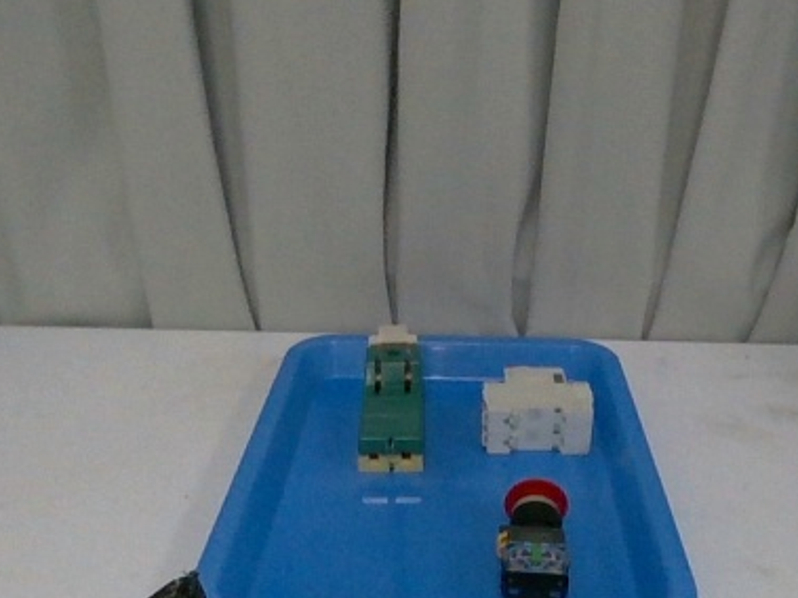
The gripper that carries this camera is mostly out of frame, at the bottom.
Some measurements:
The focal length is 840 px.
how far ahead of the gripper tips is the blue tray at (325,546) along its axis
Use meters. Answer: Close to 0.325 m.
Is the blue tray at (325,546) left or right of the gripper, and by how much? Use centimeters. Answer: 8.9 cm left, more or less.
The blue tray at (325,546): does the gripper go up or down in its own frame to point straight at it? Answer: You'd move down.
